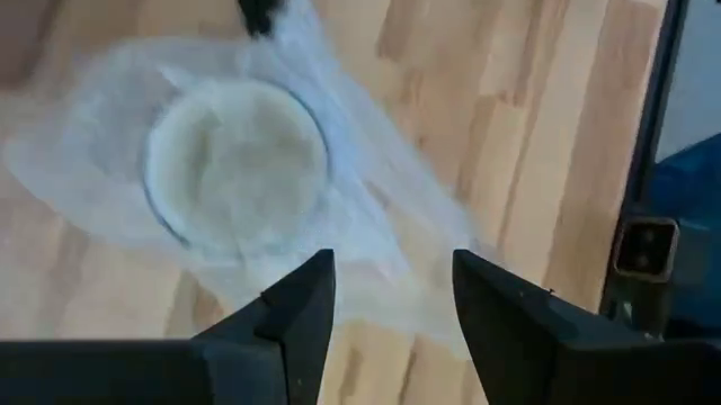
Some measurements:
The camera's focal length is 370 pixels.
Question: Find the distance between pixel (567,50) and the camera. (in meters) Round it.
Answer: Somewhere near 0.30 meters.

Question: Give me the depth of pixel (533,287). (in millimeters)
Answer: Roughly 79 millimeters.

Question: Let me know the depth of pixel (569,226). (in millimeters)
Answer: Approximately 292 millimeters.

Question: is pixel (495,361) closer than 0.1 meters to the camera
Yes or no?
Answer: Yes.

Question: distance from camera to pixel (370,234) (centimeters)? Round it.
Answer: The camera is 28 centimeters from pixel (370,234).

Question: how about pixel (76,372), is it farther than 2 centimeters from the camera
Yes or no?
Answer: Yes.

